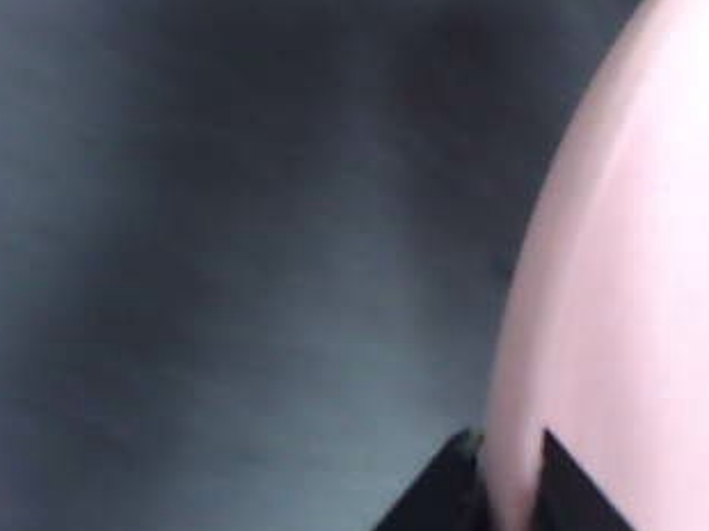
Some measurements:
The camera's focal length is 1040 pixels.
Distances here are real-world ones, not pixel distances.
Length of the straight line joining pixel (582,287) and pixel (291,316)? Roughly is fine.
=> 14 centimetres
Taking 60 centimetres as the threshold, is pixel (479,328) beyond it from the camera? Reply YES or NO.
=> NO
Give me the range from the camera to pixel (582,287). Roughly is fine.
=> 15 centimetres
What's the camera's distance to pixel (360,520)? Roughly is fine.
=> 28 centimetres
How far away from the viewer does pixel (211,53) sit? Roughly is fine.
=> 29 centimetres
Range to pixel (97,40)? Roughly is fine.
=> 28 centimetres
